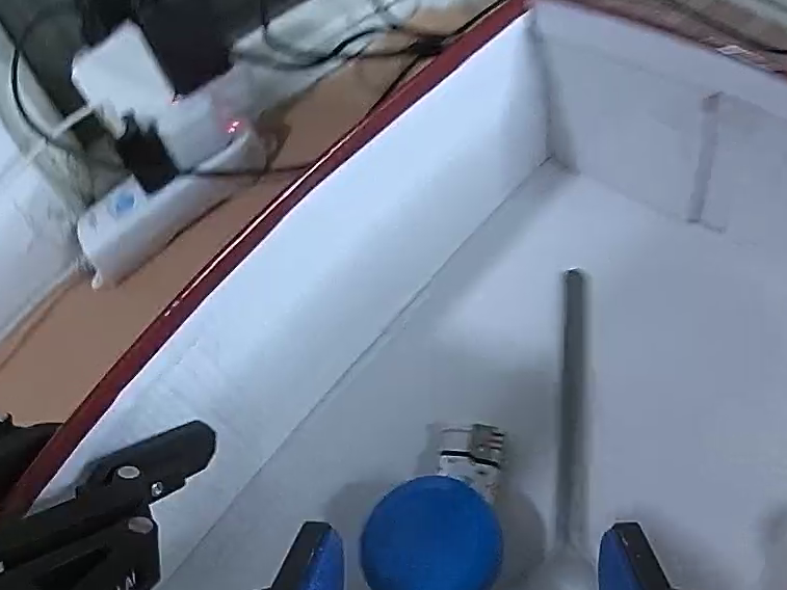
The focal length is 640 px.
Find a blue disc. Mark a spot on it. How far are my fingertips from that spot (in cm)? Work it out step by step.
Where the fingertips would meet: at (475, 546), depth ≈ 12.9 cm
Blue disc: at (434, 534), depth ≈ 20.8 cm
Ahead = object depth - fingertip depth = 20.8 - 12.9 = 7.9 cm
Right of the fingertips ≈ -1.3 cm
Down from the fingertips ≈ 1.8 cm
Distance = √(ahead² + right² + down²) = √(7.9² + (-1.3)² + 1.8²) = 8.2 cm
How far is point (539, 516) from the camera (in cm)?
23.2
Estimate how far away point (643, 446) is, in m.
0.238
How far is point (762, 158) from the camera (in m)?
0.227
